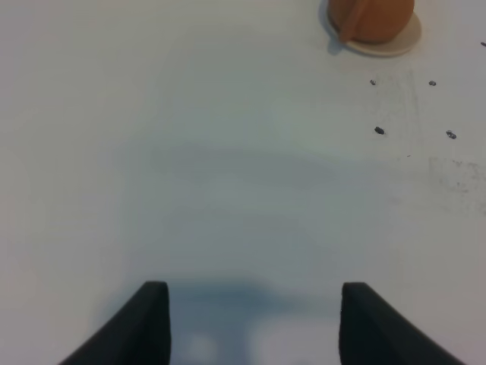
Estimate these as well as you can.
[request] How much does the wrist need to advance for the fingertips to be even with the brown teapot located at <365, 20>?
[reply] 15.4 in
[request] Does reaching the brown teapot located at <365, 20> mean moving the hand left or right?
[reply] right
